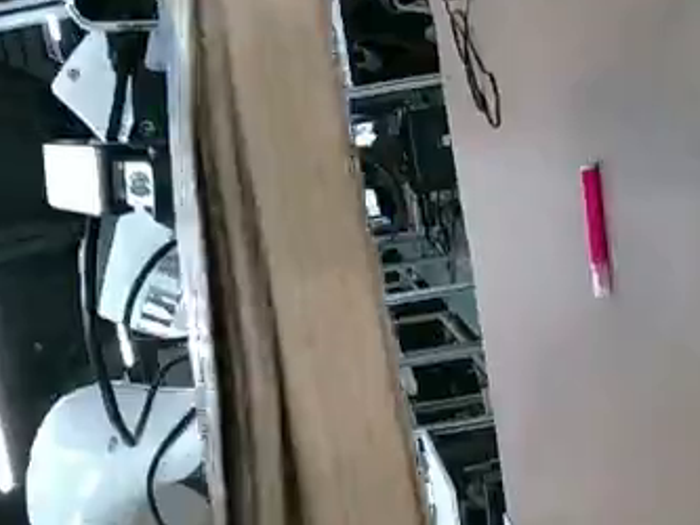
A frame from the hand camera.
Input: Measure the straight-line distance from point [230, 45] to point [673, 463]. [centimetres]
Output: 71.2 cm
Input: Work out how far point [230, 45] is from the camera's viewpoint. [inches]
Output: 4.4 in, roughly.
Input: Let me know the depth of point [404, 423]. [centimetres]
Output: About 11.2 cm.
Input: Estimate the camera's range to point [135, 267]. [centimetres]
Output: Depth: 50.1 cm.
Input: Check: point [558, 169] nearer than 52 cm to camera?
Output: No.
